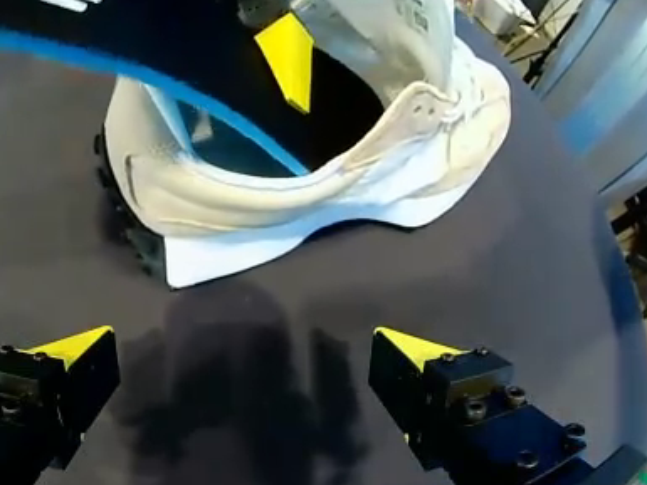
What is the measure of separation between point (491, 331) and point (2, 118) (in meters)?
0.415

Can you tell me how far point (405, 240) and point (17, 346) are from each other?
10.09 inches

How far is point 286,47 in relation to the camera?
5.16 inches

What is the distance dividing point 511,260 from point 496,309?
1.66 inches

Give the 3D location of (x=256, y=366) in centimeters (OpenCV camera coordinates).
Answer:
(-3.4, 6.9, 18.5)

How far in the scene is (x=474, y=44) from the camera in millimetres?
347

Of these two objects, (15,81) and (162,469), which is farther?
(15,81)

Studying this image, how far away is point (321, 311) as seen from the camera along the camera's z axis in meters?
0.204

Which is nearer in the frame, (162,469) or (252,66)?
(252,66)

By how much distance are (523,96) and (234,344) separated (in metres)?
0.380

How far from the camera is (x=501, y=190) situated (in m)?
0.270

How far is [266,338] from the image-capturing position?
0.629ft

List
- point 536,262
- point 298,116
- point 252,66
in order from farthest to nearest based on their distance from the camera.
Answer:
point 536,262 → point 298,116 → point 252,66

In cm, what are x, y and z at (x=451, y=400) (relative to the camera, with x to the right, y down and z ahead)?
(3.1, 3.7, 7.4)

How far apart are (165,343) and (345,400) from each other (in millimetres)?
106

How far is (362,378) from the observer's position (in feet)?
0.643

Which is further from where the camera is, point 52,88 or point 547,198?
point 547,198

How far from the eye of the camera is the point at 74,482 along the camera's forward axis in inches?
5.22

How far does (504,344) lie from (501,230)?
86 mm

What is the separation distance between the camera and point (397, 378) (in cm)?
10.0

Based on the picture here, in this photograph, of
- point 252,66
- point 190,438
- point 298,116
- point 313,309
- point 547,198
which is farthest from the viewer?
point 547,198

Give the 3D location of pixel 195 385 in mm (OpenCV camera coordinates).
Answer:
(-65, 80, 174)

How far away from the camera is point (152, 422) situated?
0.160 meters
